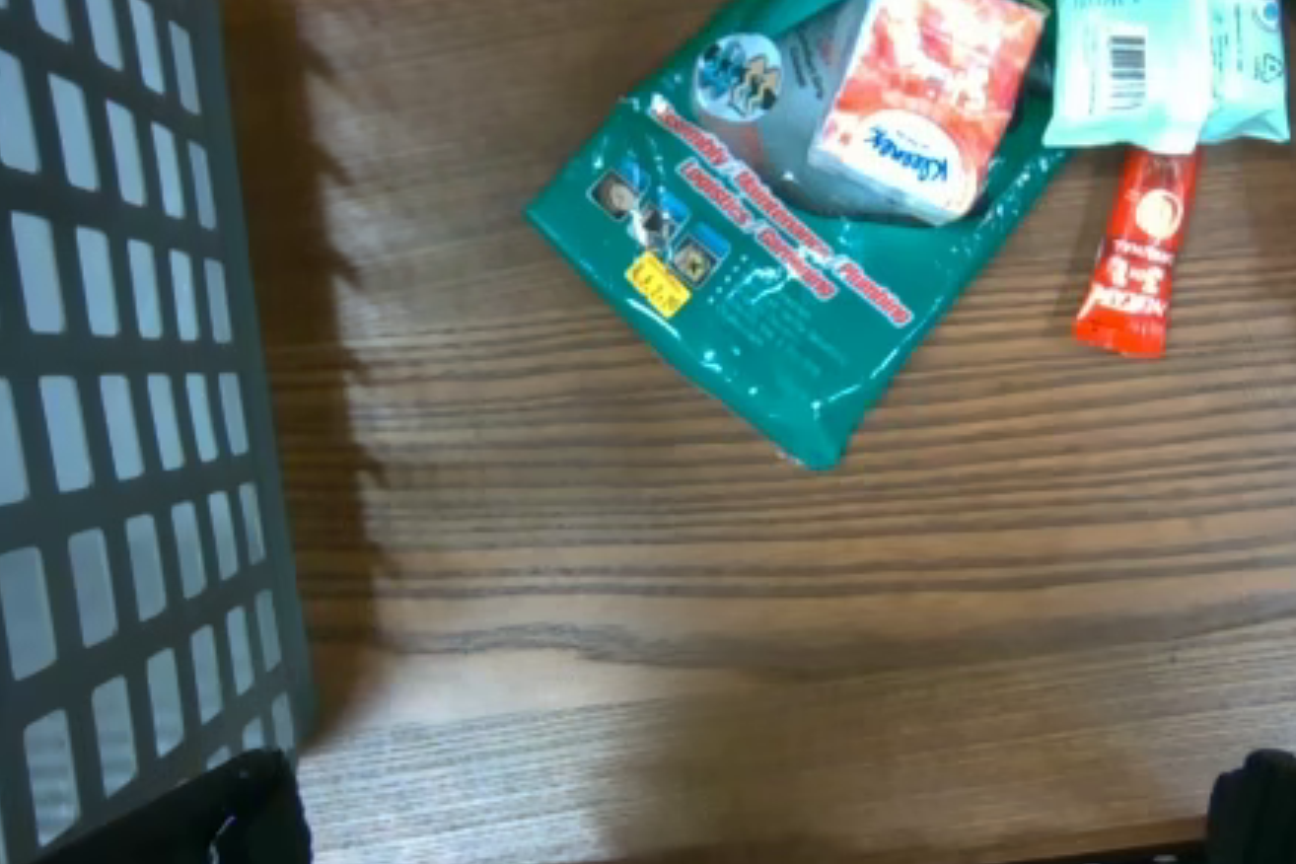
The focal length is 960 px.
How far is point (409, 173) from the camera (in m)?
0.350
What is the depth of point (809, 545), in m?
0.366
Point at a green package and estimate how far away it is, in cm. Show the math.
Location: (791, 193)
Endpoints: (708, 27), (995, 246)
Span in pixels = √((995 − 708)² + (246 − 27)²) = 361 px
Real span ≈ 12.4 cm
Depth = focal length × real span / span in pixels = 960 × 12.4 / 361 = 33.0 cm
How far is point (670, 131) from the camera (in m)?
0.321
